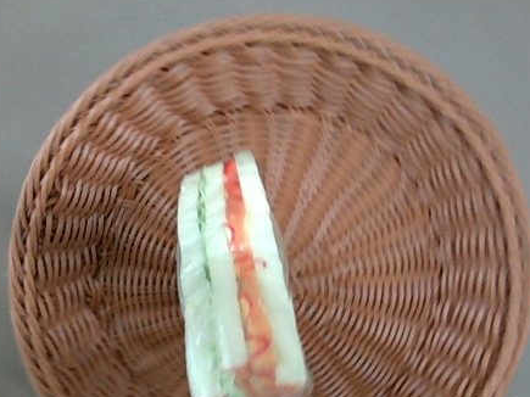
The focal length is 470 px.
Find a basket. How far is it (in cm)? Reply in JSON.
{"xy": [418, 269], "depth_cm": 30.0}
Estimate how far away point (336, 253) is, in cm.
29.8
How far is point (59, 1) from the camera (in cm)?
28.9
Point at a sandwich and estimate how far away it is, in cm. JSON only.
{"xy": [239, 294], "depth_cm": 21.4}
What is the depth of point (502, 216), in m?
0.254
